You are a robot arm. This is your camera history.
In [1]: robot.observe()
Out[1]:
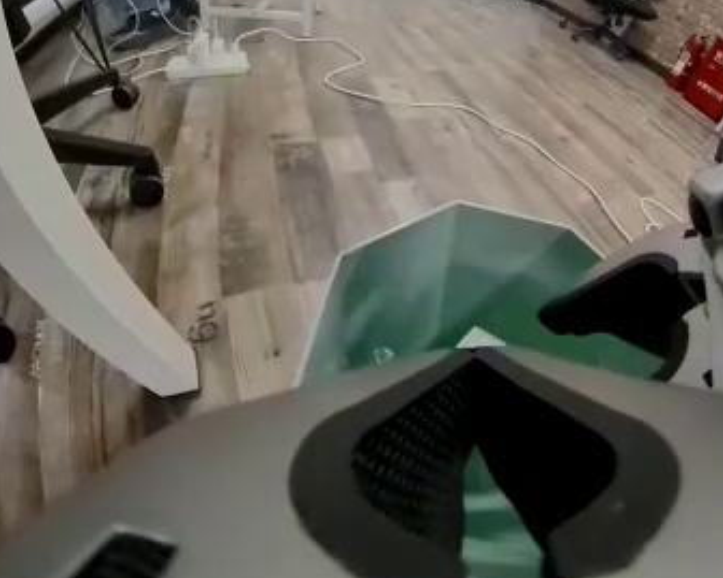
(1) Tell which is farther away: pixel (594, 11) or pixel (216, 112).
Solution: pixel (594, 11)
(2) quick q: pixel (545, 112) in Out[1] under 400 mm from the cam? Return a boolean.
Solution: false
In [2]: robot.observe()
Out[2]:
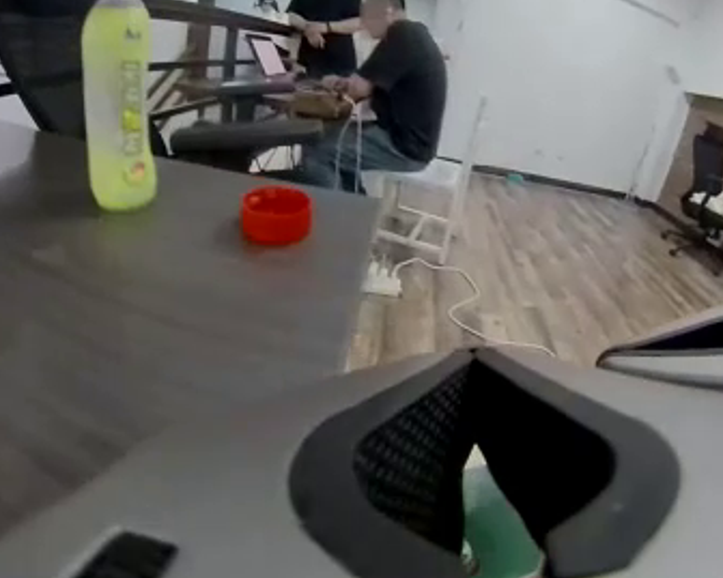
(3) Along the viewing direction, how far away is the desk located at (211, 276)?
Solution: That's 239 mm.
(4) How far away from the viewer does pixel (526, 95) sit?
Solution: The camera is 2232 mm from pixel (526, 95).
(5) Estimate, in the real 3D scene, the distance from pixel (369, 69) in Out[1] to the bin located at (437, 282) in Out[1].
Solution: Just about 844 mm.
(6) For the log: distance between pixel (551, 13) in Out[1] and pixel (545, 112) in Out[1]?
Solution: 2388 mm
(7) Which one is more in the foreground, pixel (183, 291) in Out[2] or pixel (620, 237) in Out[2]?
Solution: That's pixel (183, 291) in Out[2].
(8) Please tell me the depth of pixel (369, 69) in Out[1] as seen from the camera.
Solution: 824 mm.
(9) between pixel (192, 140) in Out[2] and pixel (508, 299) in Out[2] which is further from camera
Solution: My answer is pixel (508, 299) in Out[2].
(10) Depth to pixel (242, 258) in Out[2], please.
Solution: 258 mm, roughly.
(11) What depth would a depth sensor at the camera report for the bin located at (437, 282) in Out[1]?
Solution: 268 mm from the camera.
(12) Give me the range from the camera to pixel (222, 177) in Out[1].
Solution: Its depth is about 575 mm.
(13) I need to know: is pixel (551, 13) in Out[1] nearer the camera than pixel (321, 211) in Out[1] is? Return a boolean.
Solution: false
